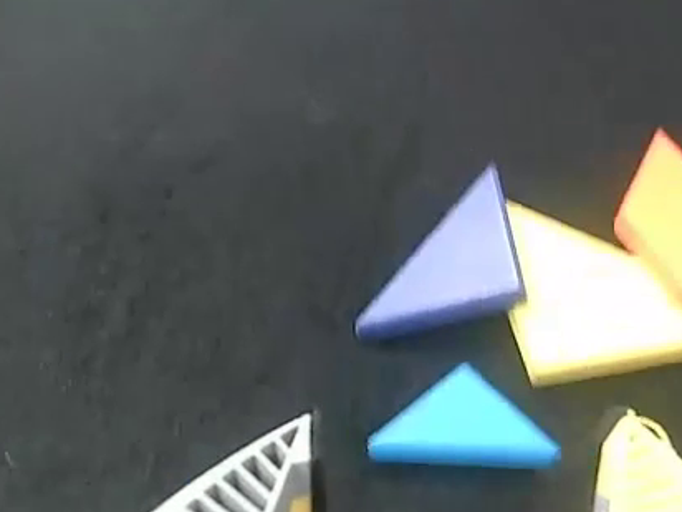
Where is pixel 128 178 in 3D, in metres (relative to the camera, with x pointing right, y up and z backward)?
(-0.074, 0.027, -0.266)

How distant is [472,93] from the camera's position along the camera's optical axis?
277mm

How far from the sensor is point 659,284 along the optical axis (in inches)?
8.17

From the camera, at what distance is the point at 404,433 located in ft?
0.617

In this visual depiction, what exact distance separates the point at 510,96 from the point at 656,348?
115mm

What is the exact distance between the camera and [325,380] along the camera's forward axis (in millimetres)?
209

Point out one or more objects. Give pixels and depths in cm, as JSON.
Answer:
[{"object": "small light blue triangle", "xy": [459, 438], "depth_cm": 18.6}, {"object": "dark blue triangle", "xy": [452, 264], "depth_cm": 21.3}, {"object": "orange parallelogram", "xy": [671, 209], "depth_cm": 22.0}, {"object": "counter", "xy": [95, 159], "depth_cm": 27.3}, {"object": "large yellow triangle", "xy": [608, 320], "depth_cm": 20.3}]

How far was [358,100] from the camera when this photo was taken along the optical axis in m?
0.281

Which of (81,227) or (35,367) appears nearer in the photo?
(35,367)

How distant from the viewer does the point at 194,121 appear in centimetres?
28.1

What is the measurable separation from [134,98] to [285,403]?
146 mm

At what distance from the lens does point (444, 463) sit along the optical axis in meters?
0.191

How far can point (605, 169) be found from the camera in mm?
248

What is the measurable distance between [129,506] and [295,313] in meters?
0.070

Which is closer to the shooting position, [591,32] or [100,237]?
[100,237]

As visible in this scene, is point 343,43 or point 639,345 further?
point 343,43

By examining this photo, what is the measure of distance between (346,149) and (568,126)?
0.253 feet

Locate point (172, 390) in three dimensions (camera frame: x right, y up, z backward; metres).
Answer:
(-0.047, -0.038, -0.212)
